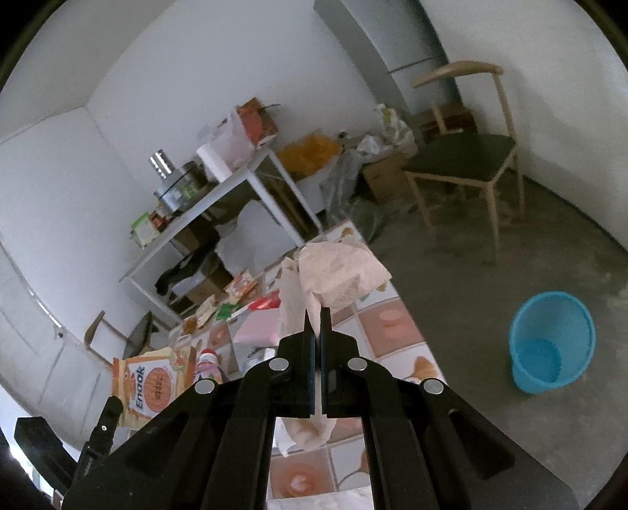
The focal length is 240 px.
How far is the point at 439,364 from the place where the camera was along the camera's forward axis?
64.6 centimetres

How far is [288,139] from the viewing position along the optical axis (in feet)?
6.399

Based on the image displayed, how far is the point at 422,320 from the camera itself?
2.630 ft

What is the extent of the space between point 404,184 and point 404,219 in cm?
30.3

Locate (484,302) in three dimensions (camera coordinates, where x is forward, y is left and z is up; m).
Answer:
(0.693, -0.576, -0.154)

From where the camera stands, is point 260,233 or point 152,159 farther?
point 260,233

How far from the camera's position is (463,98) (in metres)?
1.091

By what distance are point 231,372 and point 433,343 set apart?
631 mm

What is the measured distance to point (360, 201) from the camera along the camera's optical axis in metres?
1.299

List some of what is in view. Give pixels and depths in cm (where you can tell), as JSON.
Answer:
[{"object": "blue bin", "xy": [552, 341]}, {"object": "wooden chair", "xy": [467, 157], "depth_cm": 65.9}, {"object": "crumpled beige paper", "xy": [338, 275], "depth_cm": 10.8}]

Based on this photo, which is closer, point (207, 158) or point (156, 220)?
point (207, 158)

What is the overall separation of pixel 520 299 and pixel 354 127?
73.58 inches

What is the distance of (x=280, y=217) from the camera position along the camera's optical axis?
1.025 m

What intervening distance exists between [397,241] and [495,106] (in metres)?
0.990

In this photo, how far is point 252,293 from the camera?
616 millimetres

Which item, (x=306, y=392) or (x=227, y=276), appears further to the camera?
(x=227, y=276)

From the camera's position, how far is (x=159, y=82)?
4.759 ft

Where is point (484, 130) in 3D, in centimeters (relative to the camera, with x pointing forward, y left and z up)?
(108.9, -102.8, 80.0)
